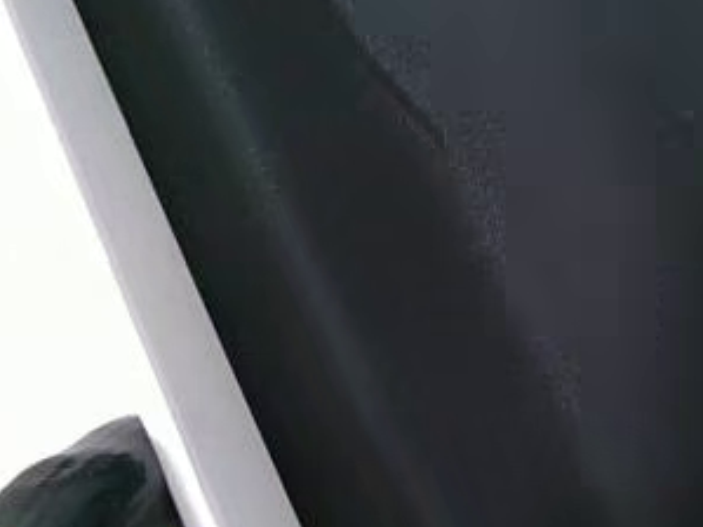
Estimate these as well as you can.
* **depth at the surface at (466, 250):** 11 centimeters
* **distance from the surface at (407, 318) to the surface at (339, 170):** 2 centimeters
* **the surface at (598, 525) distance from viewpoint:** 10 centimeters
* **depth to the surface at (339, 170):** 12 centimeters
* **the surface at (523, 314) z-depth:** 11 centimeters
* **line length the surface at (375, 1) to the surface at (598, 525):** 7 centimeters
